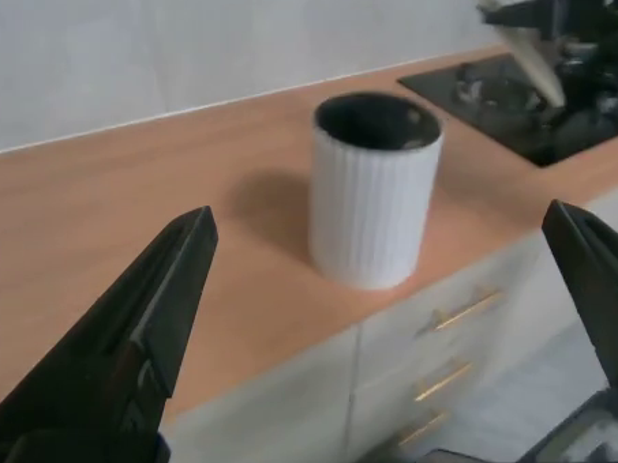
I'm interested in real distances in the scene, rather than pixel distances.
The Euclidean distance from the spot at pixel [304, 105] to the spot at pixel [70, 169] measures 445 millimeters.
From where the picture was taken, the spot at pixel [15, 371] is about 485 millimeters away.
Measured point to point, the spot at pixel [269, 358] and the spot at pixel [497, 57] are 1075 millimeters apart.
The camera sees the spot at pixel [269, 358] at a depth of 494 millimeters.
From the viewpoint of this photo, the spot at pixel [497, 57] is 1174 millimeters away.
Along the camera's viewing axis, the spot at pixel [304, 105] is 926 millimeters out.
